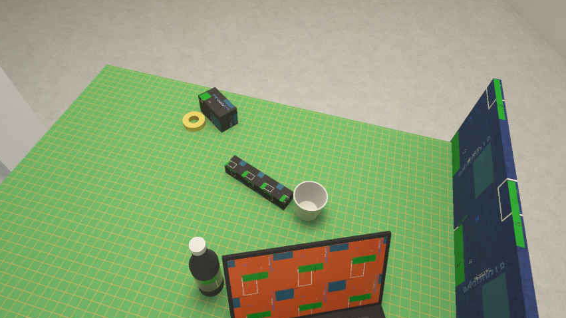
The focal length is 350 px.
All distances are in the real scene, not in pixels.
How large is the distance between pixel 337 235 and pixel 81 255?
634mm

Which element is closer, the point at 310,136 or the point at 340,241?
the point at 340,241

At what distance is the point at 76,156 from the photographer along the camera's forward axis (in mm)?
1022

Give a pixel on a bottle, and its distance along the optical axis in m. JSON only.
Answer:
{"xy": [205, 268], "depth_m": 0.688}

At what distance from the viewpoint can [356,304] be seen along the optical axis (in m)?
0.793

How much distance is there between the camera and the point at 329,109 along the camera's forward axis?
238.6cm

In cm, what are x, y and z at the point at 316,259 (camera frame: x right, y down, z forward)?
(6.7, 20.2, 70.8)

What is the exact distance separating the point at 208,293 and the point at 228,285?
12.2cm

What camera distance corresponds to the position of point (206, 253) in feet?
2.181

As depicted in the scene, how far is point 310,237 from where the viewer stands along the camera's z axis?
2.988 feet

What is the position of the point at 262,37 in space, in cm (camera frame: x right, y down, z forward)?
(-16.5, -97.1, 282.5)

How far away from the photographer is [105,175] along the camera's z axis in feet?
3.243

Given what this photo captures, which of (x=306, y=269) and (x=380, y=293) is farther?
(x=380, y=293)

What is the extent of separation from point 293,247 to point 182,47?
2.396 metres

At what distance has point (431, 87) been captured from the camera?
8.432 feet

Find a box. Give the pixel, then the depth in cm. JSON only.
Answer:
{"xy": [259, 182], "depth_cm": 95.5}

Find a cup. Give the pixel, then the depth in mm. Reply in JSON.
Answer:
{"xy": [309, 199], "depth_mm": 964}

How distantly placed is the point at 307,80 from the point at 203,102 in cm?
156.7

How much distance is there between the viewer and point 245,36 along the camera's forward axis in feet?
9.249

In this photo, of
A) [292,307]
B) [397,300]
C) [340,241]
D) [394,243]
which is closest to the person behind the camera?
[340,241]
